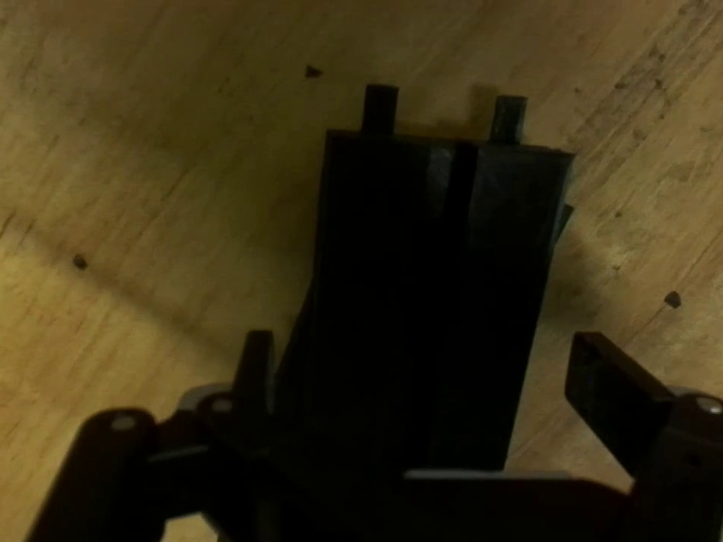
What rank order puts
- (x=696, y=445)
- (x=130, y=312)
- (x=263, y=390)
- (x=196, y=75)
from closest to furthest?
(x=696, y=445), (x=263, y=390), (x=196, y=75), (x=130, y=312)

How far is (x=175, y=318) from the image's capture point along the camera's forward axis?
179mm

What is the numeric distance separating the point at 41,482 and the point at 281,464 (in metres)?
0.155

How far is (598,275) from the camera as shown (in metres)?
0.192

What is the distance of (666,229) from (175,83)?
0.530ft

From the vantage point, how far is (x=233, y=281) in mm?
177

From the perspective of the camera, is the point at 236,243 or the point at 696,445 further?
the point at 236,243

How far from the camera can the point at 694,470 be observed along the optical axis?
9.3 cm

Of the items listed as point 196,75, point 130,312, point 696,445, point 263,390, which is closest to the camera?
point 696,445

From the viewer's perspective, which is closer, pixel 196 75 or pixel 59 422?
pixel 196 75

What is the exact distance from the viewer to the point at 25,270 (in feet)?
0.550

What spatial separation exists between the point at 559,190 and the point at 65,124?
0.143 metres

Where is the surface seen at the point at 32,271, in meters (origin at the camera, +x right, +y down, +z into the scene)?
(-0.105, 0.000, 0.168)

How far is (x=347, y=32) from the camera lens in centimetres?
15.7

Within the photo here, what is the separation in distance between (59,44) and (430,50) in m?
0.105

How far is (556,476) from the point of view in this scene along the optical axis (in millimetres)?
100

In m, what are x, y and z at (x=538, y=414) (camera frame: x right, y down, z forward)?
(0.064, 0.053, 0.208)

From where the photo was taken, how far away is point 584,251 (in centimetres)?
18.8

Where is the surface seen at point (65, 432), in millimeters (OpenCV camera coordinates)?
(-105, 57, 188)

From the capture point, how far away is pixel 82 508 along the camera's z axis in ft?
0.267

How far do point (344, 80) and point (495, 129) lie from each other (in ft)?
0.153

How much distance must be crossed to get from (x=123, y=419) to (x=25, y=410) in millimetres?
110
